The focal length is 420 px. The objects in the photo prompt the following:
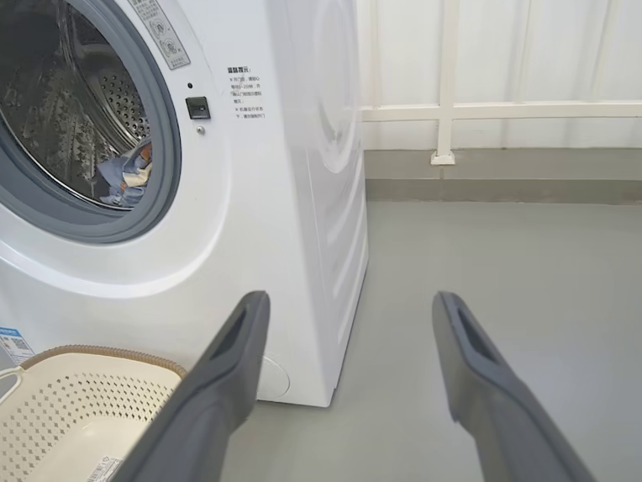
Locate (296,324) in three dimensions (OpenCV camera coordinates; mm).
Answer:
(-31, 109, 538)

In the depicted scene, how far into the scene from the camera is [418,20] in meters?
1.08

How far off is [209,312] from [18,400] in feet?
1.04

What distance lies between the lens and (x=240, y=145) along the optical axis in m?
0.42

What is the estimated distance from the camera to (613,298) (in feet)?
2.49

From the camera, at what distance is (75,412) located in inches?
26.13

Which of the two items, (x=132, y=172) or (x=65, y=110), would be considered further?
(x=65, y=110)

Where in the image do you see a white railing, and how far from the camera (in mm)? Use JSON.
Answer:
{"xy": [598, 112], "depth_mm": 1069}

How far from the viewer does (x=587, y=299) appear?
76.7 cm

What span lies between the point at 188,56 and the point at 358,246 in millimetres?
501

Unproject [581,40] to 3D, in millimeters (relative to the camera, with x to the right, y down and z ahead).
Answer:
(684, -526, 1027)

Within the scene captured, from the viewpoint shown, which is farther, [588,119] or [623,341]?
[588,119]

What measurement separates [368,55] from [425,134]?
1.014ft

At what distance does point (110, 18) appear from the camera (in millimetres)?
393

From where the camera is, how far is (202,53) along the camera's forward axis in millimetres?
386

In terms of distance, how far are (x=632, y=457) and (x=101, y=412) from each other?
2.550 ft

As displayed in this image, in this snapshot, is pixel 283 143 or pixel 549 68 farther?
pixel 549 68

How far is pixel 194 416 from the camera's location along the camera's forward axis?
6.5 centimetres
